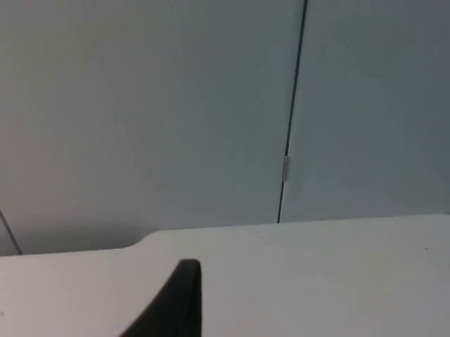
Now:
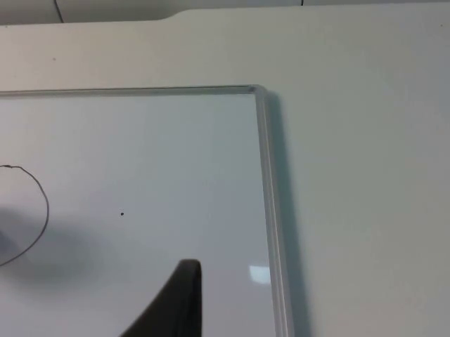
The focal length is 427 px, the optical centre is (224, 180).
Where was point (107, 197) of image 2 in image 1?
out of view
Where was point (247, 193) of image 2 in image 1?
out of view
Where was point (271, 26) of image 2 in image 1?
[247, 256]
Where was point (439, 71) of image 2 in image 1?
[435, 326]
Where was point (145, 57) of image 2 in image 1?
[109, 311]
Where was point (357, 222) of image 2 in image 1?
out of view
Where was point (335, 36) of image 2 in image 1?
[317, 271]
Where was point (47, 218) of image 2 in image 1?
out of view
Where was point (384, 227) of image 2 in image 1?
out of view
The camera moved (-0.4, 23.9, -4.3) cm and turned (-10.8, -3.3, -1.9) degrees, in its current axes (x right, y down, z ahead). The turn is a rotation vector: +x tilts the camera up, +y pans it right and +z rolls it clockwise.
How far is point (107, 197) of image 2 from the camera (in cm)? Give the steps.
Match in image 1: out of view, so can't triangulate
Estimated depth ≈ 45.5 cm
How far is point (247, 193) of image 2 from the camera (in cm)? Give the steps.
Match in image 1: out of view, so can't triangulate
Estimated depth ≈ 45.6 cm
